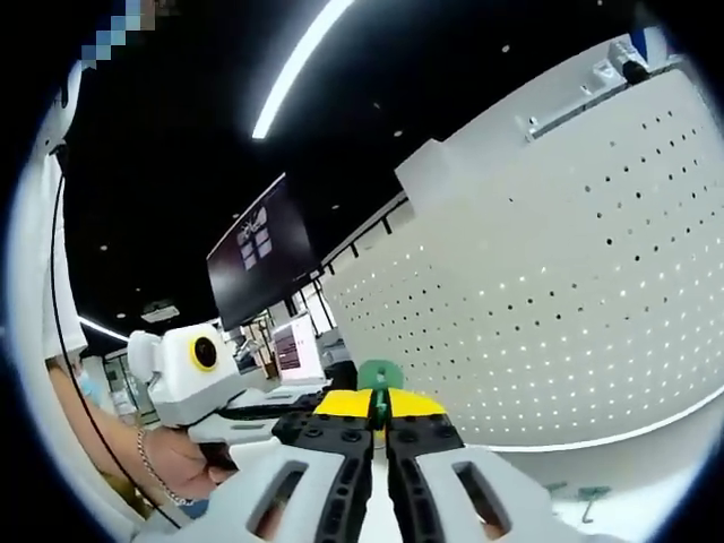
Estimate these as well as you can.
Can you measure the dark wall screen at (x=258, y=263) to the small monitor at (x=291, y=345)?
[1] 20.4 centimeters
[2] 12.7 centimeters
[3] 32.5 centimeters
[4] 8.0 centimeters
[3]

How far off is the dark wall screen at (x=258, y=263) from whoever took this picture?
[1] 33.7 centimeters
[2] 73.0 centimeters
[2]

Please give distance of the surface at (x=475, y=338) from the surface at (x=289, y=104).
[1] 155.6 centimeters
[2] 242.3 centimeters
[2]

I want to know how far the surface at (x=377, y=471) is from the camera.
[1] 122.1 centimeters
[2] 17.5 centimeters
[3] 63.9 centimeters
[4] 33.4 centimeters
[4]

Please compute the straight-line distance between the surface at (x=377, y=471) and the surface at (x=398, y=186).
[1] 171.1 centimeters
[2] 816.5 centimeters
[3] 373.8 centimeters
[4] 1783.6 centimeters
[3]

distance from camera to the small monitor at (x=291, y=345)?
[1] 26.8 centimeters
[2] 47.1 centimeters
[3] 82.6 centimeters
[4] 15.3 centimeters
[3]

